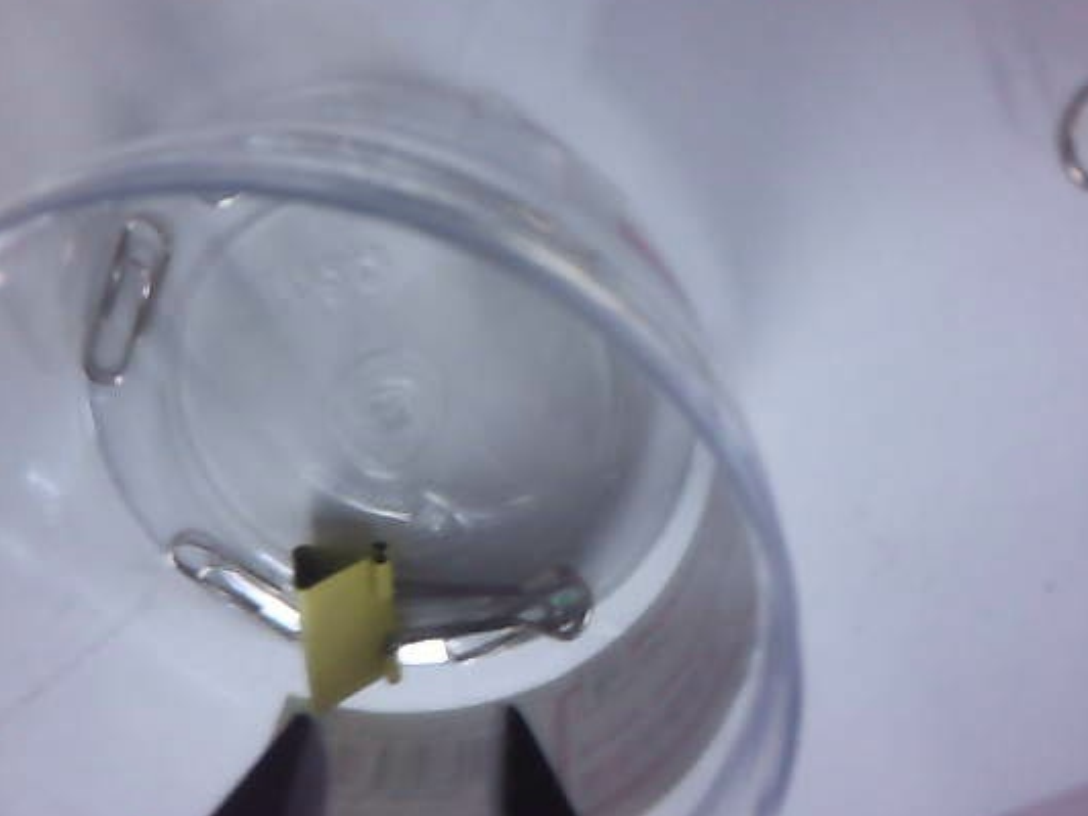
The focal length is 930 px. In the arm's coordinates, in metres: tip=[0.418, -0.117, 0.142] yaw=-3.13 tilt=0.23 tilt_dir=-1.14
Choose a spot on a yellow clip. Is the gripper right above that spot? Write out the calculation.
Yellow clip: at (346, 620)
Going straight down, the gripper lands at: (478, 507)
Offset right in the picture: about -0.018 m
Offset up in the picture: about -0.014 m
Picture right, in the arm's axes = (cos(yaw), sin(yaw)) = (cos(-3.13), sin(-3.13)) = (-1.000, -0.012)
Picture up, in the arm's axes = (-sin(yaw), cos(yaw)) = (0.012, -1.000)
Move = offset right * picture right + offset up * picture up = -0.018 * (-1.000, -0.012) + (-0.014) * (0.012, -1.000) = (0.018, 0.014) m
Goal = tip + move = (0.418, -0.117) + (0.018, 0.014) = (0.436, -0.103) m
Length of the move = sqrt(0.018^2 + 0.014^2) = 0.023 m
Lined up (within 0.02 m)? 0.023 >= 0.02, so no
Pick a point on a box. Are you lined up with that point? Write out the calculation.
Box: at (690, 405)
Going straight down, the gripper lands at: (478, 507)
Offset right in the picture: about 0.032 m
Offset up in the picture: about 0.019 m
Picture right, in the arm's axes = (cos(yaw), sin(yaw)) = (cos(-3.13), sin(-3.13)) = (-1.000, -0.012)
Picture up, in the arm's axes = (-sin(yaw), cos(yaw)) = (0.012, -1.000)
Move = offset right * picture right + offset up * picture up = 0.032 * (-1.000, -0.012) + 0.019 * (0.012, -1.000) = (-0.032, -0.019) m
Goal = tip + move = (0.418, -0.117) + (-0.032, -0.019) = (0.386, -0.136) m
Length of the move = sqrt((-0.032)^2 + (-0.019)^2) = 0.037 m
Lined up (within 0.02 m)? 0.037 >= 0.02, so no
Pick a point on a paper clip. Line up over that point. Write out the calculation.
Paper clip: at (123, 301)
Going straight down, the gripper lands at: (478, 507)
Offset right in the picture: about -0.054 m
Offset up in the picture: about 0.032 m
Picture right, in the arm's axes = (cos(yaw), sin(yaw)) = (cos(-3.13), sin(-3.13)) = (-1.000, -0.012)
Picture up, in the arm's axes = (-sin(yaw), cos(yaw)) = (0.012, -1.000)
Move = offset right * picture right + offset up * picture up = -0.054 * (-1.000, -0.012) + 0.032 * (0.012, -1.000) = (0.054, -0.031) m
Goal = tip + move = (0.418, -0.117) + (0.054, -0.031) = (0.472, -0.148) m
Length of the move = sqrt(0.054^2 + (-0.031)^2) = 0.062 m
Already lined up (within 0.02 m)? 0.062 >= 0.02, so no
